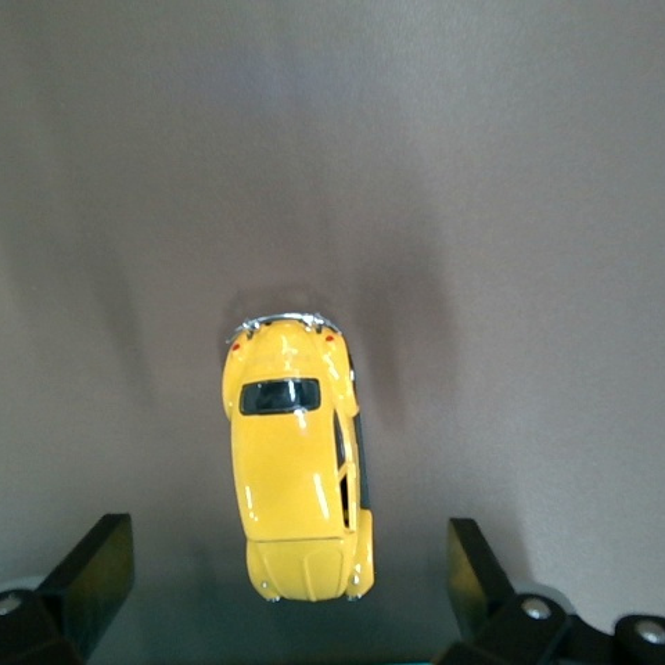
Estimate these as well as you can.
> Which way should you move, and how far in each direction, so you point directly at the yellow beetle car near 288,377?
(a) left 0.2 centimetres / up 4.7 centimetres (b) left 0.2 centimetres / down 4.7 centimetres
(a) left 0.2 centimetres / up 4.7 centimetres
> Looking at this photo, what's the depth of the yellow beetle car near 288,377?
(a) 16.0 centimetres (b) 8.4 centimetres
(a) 16.0 centimetres
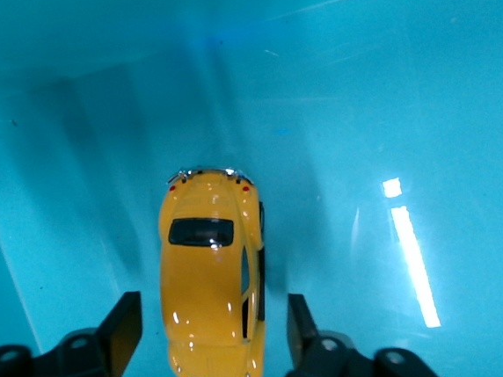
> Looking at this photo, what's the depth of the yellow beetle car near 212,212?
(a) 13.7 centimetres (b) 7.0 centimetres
(a) 13.7 centimetres
